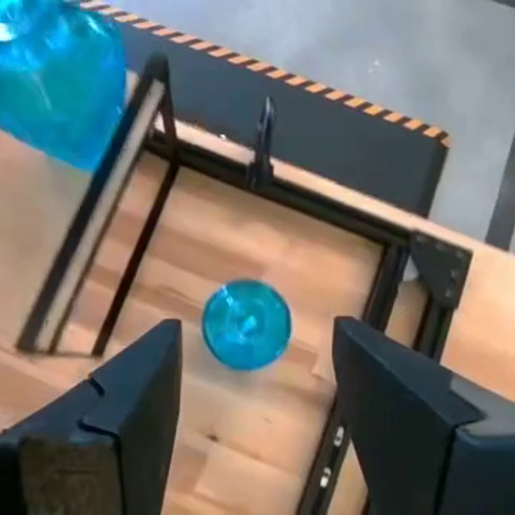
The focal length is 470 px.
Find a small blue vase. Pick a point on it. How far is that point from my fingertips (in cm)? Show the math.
Where the fingertips would meet: at (259, 336), depth ≈ 10.9 cm
Small blue vase: at (245, 314), depth ≈ 35.8 cm
Ahead = object depth − fingertip depth = 35.8 − 10.9 = 24.9 cm
Right of the fingertips ≈ 1.3 cm
Down from the fingertips ≈ 2.5 cm
Distance = √(ahead² + right² + down²) = √(24.9² + 1.3² + 2.5²) = 25.1 cm
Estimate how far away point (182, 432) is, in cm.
41.5
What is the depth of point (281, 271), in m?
0.452
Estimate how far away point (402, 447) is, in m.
0.073
